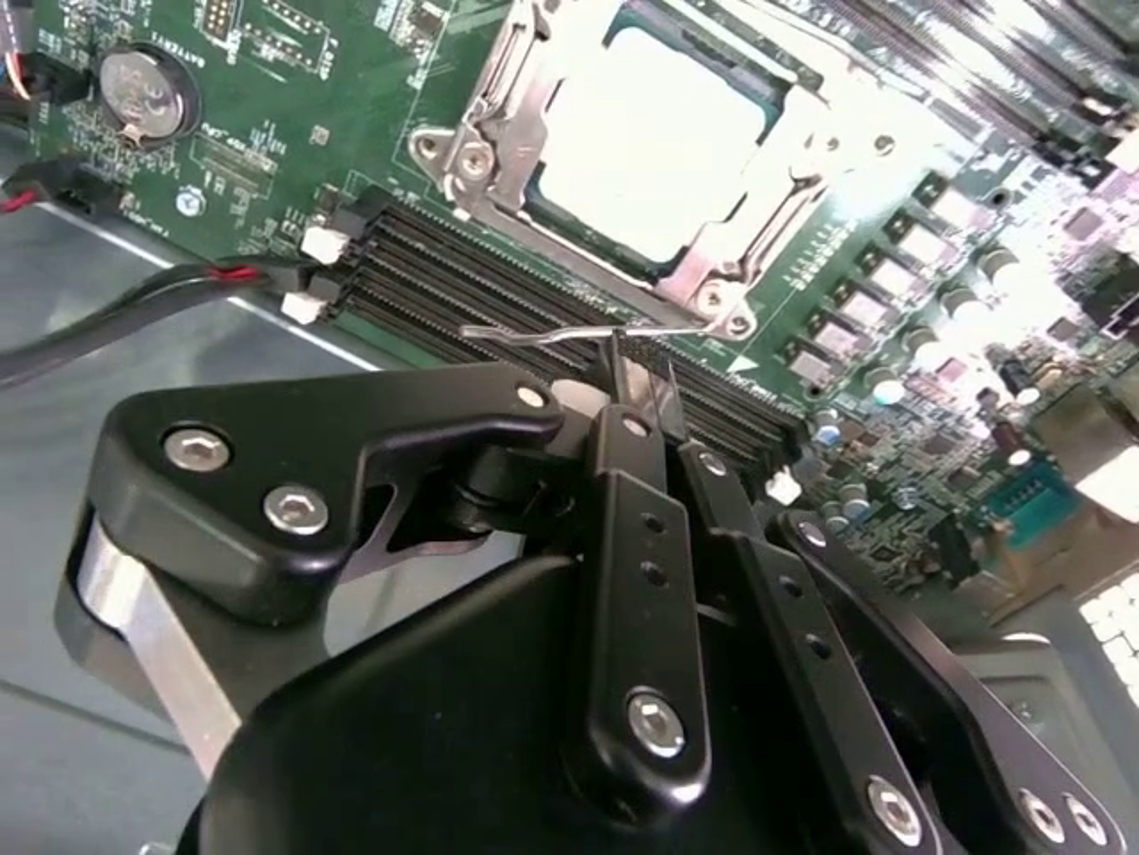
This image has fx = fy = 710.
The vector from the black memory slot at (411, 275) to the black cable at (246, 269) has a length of 42 mm.
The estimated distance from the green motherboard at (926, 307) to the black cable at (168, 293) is 186 mm.
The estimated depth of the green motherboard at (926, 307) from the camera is 185 mm.
